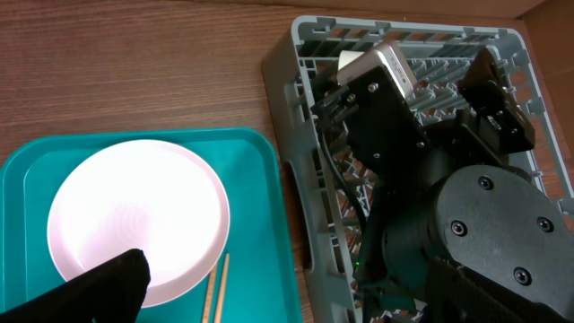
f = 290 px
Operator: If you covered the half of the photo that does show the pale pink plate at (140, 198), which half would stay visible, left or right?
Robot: Right.
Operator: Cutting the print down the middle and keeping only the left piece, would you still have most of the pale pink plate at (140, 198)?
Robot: Yes.
